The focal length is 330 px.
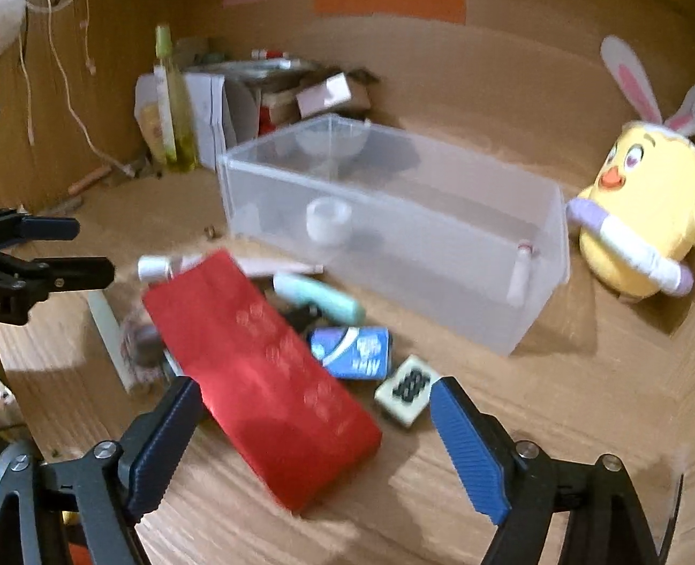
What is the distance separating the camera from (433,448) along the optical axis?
0.154m

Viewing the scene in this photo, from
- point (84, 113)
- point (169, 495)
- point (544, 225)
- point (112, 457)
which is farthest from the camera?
point (84, 113)

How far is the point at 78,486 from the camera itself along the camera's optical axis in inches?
1.72

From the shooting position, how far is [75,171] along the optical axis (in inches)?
14.20

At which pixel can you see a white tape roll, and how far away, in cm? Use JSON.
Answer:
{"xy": [327, 219], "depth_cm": 22.2}

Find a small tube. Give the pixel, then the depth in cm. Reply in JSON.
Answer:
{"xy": [518, 274], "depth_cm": 16.5}

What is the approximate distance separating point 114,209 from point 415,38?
1.435ft

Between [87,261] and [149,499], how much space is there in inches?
5.82

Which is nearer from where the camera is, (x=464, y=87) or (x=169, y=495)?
(x=169, y=495)

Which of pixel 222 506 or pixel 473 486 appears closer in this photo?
pixel 473 486

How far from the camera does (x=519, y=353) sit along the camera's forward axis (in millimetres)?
205

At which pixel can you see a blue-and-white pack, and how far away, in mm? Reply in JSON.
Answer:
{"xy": [351, 352], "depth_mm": 177}

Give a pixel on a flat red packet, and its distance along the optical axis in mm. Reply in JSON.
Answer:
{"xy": [261, 384], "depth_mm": 137}

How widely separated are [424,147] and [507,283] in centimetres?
18.9

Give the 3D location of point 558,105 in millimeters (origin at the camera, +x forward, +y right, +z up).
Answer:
(293, 258, 211)

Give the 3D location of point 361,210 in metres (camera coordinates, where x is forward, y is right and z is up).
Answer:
(0.200, 0.009, 0.044)

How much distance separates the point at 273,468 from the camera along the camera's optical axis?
0.382 ft

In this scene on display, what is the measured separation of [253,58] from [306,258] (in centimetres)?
40.1

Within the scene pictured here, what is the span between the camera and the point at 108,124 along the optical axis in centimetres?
38.1

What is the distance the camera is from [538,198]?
0.270 metres

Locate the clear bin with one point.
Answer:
(394, 228)

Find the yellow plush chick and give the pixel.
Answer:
[641,219]

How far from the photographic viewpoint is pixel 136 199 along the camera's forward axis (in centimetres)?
35.0
